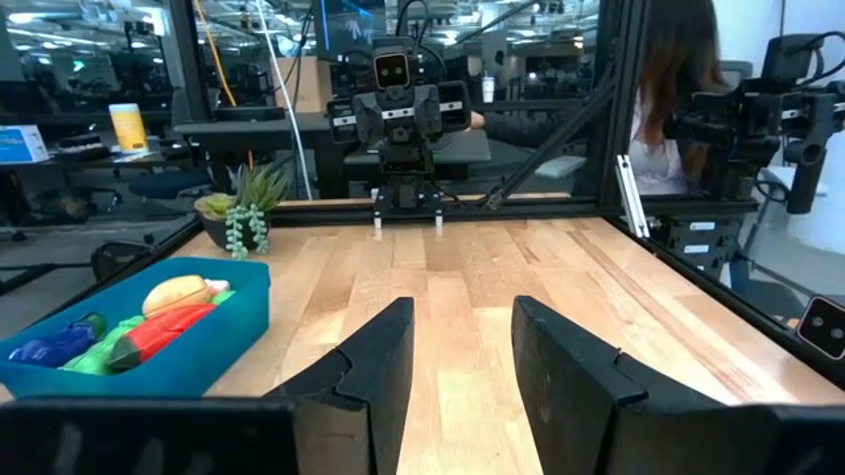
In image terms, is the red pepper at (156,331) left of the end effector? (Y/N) Y
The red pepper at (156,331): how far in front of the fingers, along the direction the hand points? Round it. 7 in
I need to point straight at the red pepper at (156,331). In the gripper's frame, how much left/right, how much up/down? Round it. 9 in to the left; 5 in down
